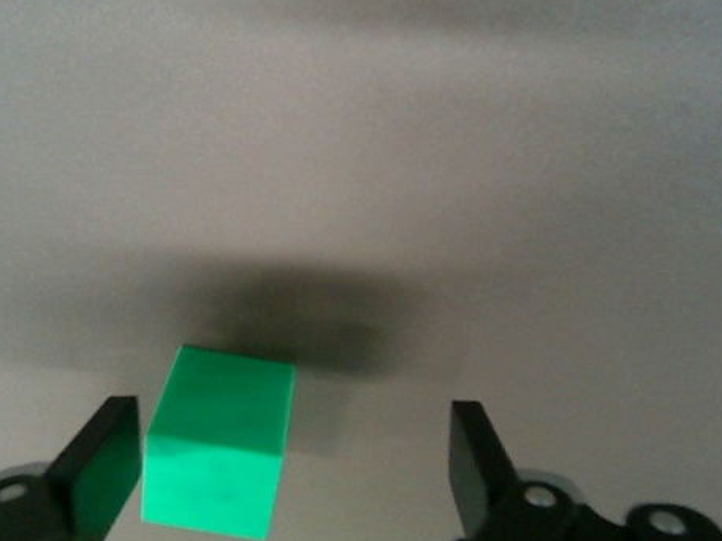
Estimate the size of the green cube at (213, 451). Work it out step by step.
Real size ≈ 4.5 cm
Edges: (201, 529), (230, 354)
Size in the image = √((230 - 201)² + (529 - 354)²) = 177 px
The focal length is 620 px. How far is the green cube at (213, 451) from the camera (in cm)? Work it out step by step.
Depth = focal length · real size / size in the image = 620 · 4.5 / 177 = 15.8 cm
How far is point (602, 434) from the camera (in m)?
0.18
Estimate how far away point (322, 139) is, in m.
0.15
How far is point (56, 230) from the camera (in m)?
0.16
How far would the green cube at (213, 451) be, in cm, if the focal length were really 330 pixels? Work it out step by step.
Depth = focal length · real size / size in the image = 330 · 4.5 / 177 = 8.4 cm
